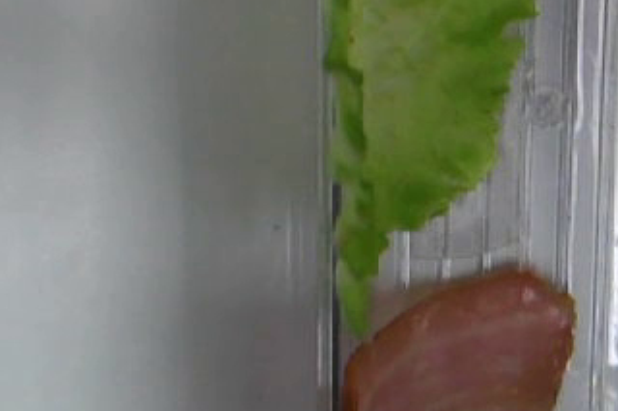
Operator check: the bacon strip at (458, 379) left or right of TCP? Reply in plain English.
The side of the gripper that the bacon strip at (458, 379) is on is the right.

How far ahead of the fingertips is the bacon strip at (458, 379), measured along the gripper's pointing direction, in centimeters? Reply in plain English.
Along the gripper's pointing direction, the bacon strip at (458, 379) lies ahead of the fingertips by 10.0 centimeters.

